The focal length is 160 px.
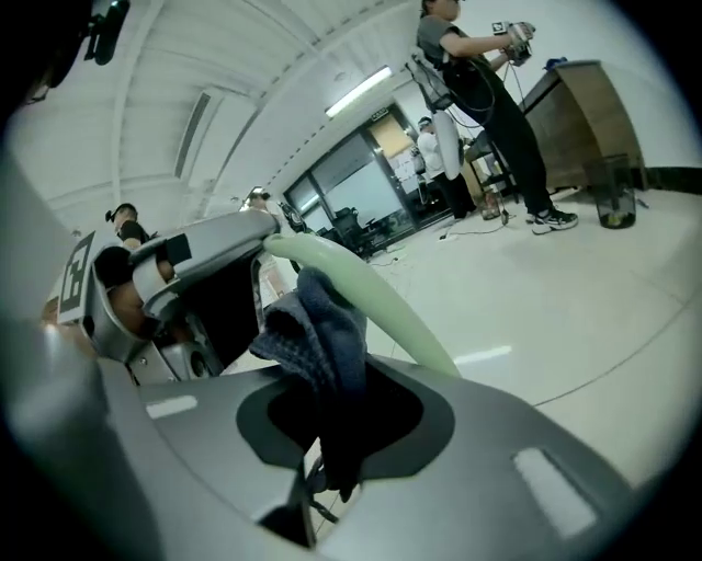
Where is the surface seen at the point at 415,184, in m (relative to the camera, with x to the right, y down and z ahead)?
(1.202, -1.731, 2.826)

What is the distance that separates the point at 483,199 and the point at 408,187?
6.254 ft

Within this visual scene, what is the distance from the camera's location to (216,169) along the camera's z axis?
1924 mm

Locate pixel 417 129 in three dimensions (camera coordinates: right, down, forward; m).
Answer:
(1.186, -2.651, 2.326)

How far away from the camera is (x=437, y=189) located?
2688mm

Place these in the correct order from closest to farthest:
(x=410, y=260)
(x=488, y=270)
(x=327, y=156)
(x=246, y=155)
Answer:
(x=488, y=270)
(x=410, y=260)
(x=246, y=155)
(x=327, y=156)

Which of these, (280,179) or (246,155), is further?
(280,179)

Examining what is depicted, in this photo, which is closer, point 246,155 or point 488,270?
point 488,270

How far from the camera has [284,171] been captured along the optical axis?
3.424 m

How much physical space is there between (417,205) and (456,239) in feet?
6.731

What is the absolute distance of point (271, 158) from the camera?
279.8 cm

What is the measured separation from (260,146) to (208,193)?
1365 millimetres

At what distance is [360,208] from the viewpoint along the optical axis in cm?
345.8

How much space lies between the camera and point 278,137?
2.367 meters

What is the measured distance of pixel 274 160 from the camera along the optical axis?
2928mm

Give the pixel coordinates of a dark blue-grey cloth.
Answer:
[319,335]

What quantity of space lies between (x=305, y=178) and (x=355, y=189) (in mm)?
1411

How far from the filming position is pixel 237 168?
2447mm
